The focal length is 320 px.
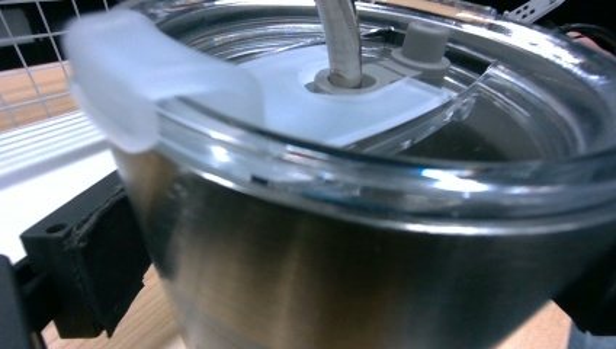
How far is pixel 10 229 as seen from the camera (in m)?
0.201

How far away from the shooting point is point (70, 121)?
29.0 cm

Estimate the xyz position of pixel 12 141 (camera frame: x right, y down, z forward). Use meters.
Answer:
(-0.248, -0.028, 0.262)

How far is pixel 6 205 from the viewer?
8.40 inches

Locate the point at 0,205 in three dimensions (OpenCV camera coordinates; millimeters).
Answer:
(-209, 21, 213)

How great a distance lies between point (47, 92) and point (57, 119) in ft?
0.300

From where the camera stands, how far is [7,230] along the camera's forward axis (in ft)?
0.656

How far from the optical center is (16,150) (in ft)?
0.837

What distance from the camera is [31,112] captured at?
31.6cm

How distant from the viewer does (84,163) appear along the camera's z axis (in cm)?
25.0

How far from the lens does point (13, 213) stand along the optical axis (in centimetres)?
21.0
